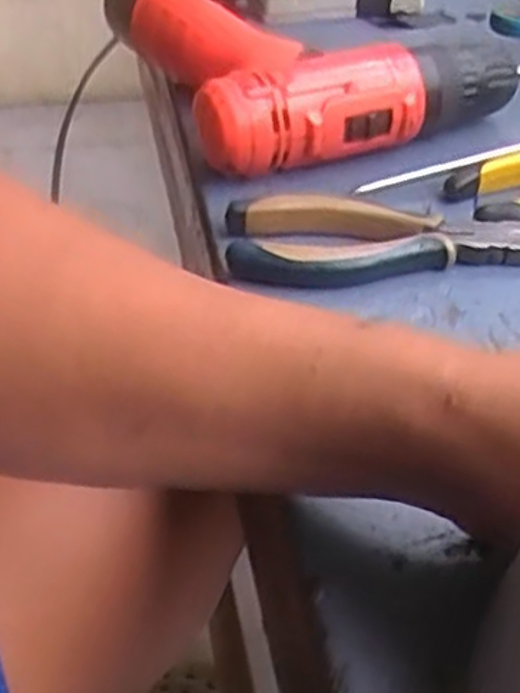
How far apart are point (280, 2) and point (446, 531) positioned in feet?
1.467

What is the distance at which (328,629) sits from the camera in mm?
291

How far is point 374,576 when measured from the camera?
312 mm

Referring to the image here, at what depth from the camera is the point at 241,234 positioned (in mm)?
455

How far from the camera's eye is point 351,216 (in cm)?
45.3

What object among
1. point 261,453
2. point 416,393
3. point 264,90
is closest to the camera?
point 416,393

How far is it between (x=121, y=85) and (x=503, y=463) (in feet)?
5.740

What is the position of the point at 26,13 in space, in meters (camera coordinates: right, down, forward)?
(-0.448, -0.637, 1.897)

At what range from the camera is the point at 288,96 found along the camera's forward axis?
470 mm

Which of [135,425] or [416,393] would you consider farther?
[135,425]

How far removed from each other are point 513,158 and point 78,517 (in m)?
0.289

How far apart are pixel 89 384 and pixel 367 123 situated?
0.258 meters

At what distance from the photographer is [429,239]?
0.427m

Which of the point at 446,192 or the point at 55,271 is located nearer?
the point at 55,271

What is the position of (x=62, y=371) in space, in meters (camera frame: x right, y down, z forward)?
(-0.061, 0.009, 0.293)

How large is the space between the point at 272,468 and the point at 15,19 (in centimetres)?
181.6

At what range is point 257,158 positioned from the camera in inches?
18.71

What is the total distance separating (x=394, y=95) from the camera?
0.484 metres

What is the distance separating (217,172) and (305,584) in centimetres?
25.6

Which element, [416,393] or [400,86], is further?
[400,86]

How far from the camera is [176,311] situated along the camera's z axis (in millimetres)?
290

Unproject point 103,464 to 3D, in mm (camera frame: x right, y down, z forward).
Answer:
(-53, 41, 315)

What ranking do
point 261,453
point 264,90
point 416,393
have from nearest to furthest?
point 416,393 → point 261,453 → point 264,90
